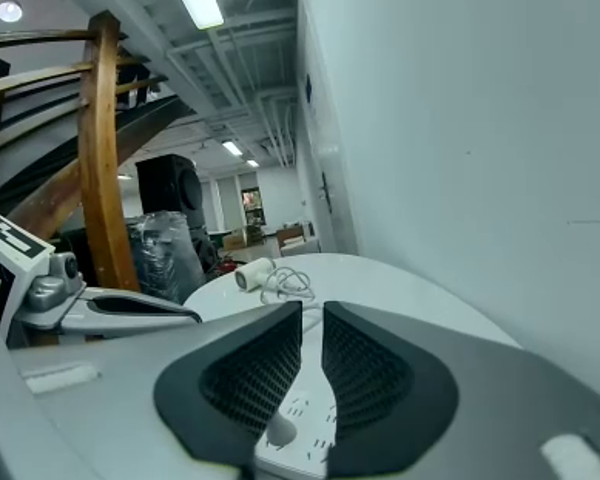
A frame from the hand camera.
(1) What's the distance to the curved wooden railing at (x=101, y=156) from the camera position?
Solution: It's about 0.92 meters away.
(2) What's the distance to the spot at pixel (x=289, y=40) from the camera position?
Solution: It's about 1.49 meters away.
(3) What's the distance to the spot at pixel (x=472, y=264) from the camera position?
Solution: It's about 0.32 meters away.
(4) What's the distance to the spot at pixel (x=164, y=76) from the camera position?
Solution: It's about 1.58 meters away.
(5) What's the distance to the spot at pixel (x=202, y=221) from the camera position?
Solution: It's about 2.67 meters away.
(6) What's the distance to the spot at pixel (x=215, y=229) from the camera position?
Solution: It's about 3.82 meters away.
